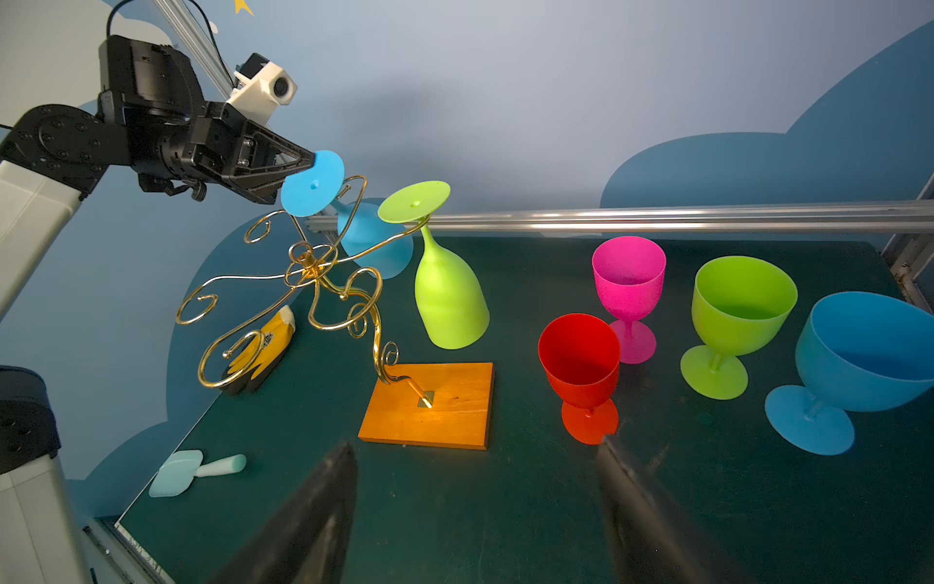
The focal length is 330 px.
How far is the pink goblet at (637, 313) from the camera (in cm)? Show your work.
Actual span ~ 18.4 cm
Endpoints: (624, 236), (646, 360)
Apparent span = sqrt((646 - 624)**2 + (360 - 236)**2) = 126 px
Depth = focal length * actual span / apparent span = 330 * 18.4 / 126 = 48.2 cm
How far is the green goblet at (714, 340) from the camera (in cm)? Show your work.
Actual span ~ 18.0 cm
Endpoints: (689, 384), (762, 260)
Apparent span = sqrt((762 - 689)**2 + (384 - 260)**2) = 144 px
Depth = focal length * actual span / apparent span = 330 * 18.0 / 144 = 41.2 cm
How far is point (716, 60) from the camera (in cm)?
43.6
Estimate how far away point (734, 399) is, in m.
0.42
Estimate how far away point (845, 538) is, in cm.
31.3
